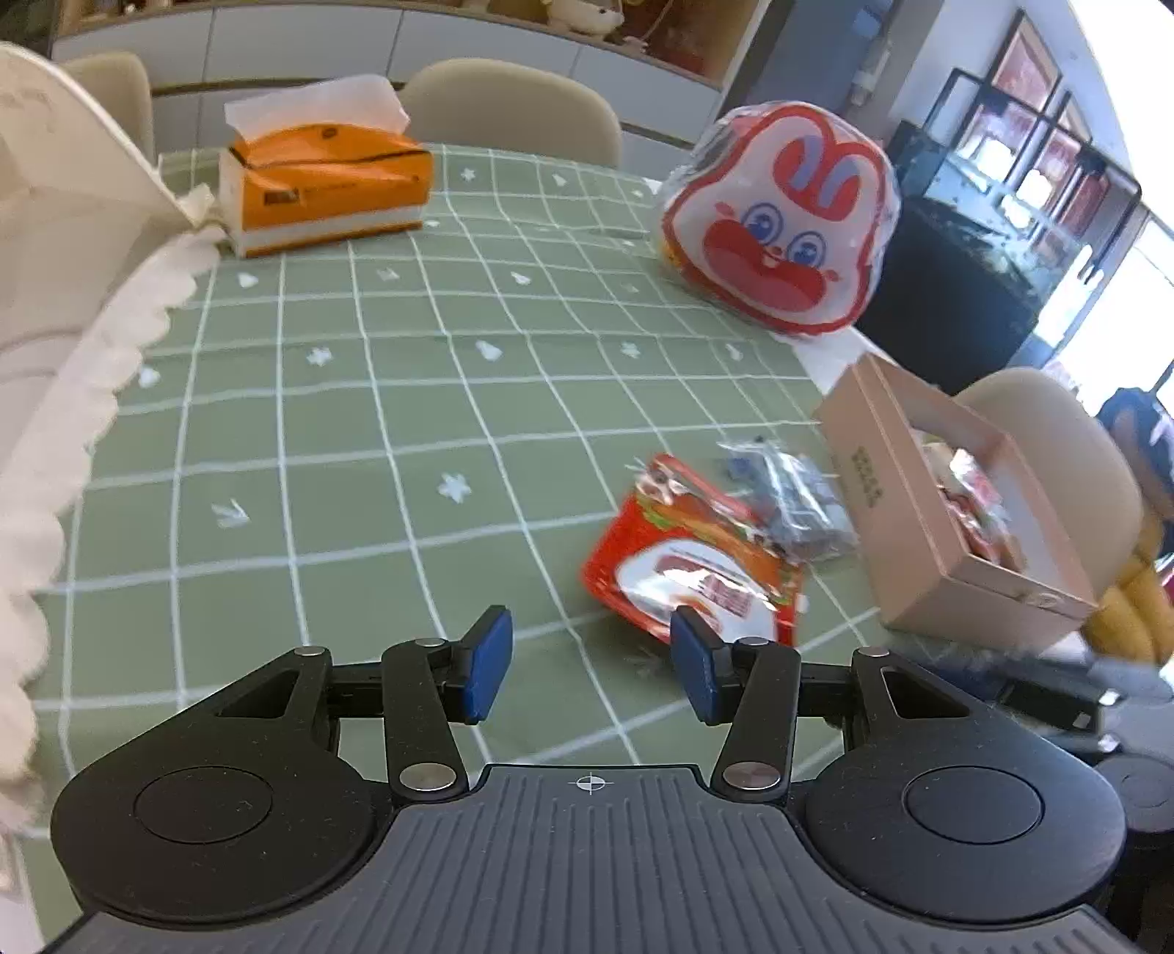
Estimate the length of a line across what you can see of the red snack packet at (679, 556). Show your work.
Actual size ≈ 9.4 cm
Opposite edges: (617, 516), (793, 631)
Size in the image = sqrt((793 - 617)^2 + (631 - 516)^2) = 210 px
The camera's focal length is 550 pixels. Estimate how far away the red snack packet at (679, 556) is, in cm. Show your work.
Depth = focal length * actual size / size in the image = 550 * 9.4 / 210 = 24.6 cm
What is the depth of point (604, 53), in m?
1.01
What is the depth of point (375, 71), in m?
0.87
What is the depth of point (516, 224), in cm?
45.8
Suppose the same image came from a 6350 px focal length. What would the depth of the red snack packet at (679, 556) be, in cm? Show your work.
Depth = focal length * actual size / size in the image = 6350 * 9.4 / 210 = 284.2 cm
